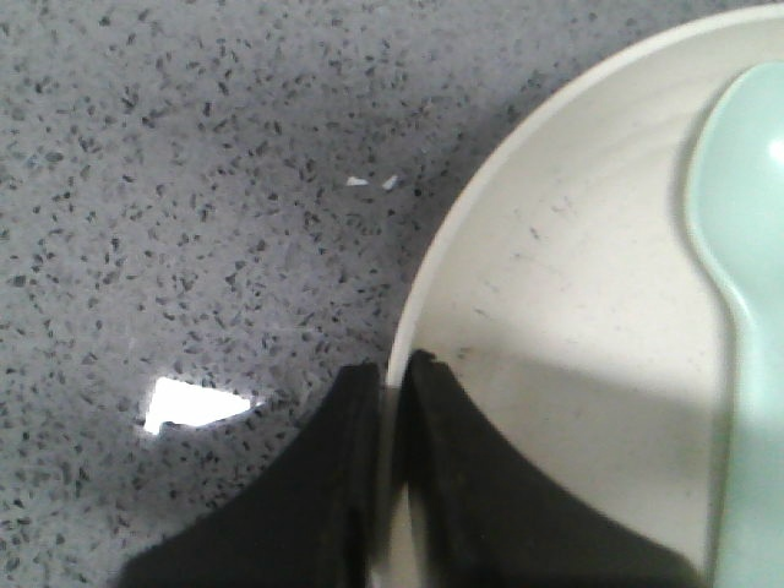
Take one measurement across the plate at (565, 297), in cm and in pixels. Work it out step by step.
True size ≈ 6.9 cm
Edges: (432, 243), (710, 283)
Size in pixels = √((710 − 432)² + (283 − 243)²) = 281 px
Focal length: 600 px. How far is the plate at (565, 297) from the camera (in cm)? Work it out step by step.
Distance from the camera = focal length × true size / size in pixels = 600 × 6.9 / 281 = 14.7 cm
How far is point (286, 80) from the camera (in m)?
0.145
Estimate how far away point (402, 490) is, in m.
0.116
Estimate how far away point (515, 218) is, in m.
0.141
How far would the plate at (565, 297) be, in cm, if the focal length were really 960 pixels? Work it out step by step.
Distance from the camera = focal length × true size / size in pixels = 960 × 6.9 / 281 = 23.6 cm
